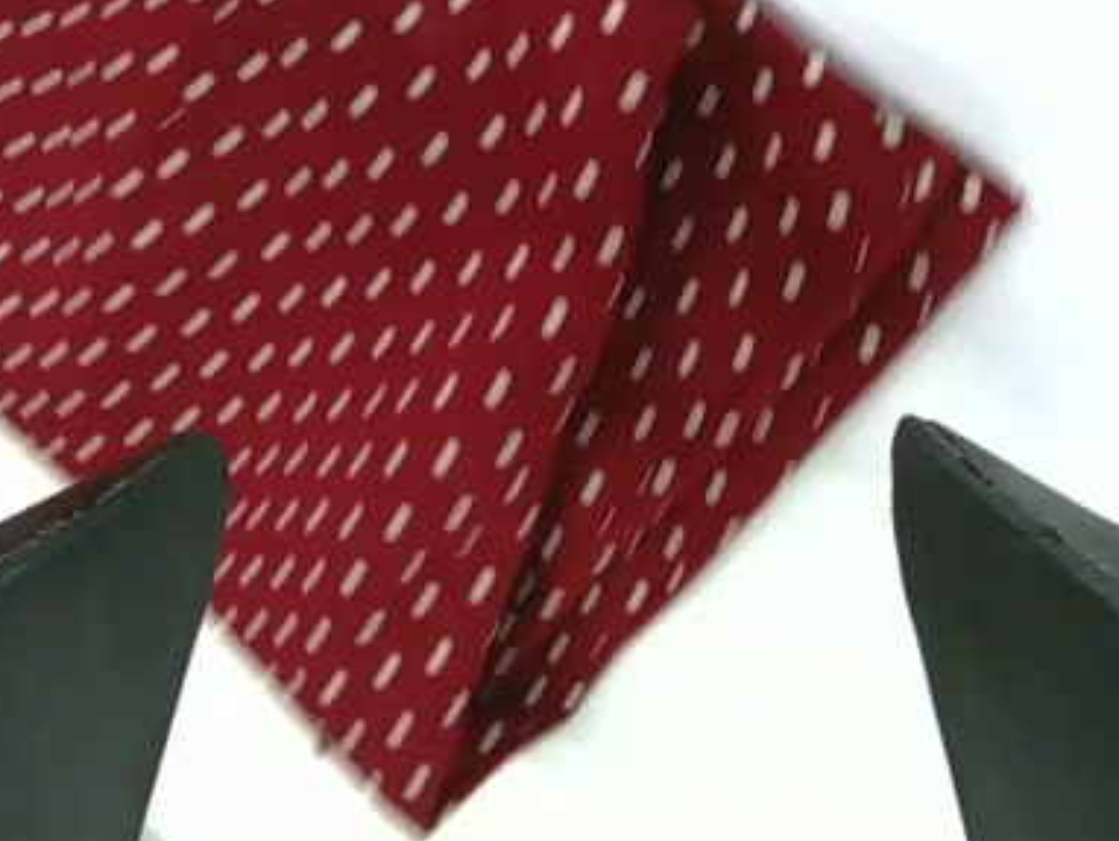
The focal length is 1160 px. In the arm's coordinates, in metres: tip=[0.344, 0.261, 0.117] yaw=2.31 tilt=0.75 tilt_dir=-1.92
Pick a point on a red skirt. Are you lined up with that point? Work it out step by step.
Red skirt: at (241, 77)
Where the gripper would land if it went straight down: (727, 322)
Gap right in the picture ≈ -0.094 m
Gap up in the picture ≈ 0.045 m
Picture right, in the arm's axes = (cos(yaw), sin(yaw)) = (cos(2.31), sin(2.31)) = (-0.674, 0.739)
Picture up, in the arm's axes = (-sin(yaw), cos(yaw)) = (-0.739, -0.674)
Move = gap right × picture right + gap up × picture up = -0.094 × (-0.674, 0.739) + 0.045 × (-0.739, -0.674) = (0.030, -0.100) m
New position = tip + move = (0.344, 0.261) + (0.030, -0.100) = (0.374, 0.161) m
Length of the move = √(0.030² + (-0.100)²) = 0.104 m
Lined up (within 0.02 m)? 0.104 ≥ 0.02, so no
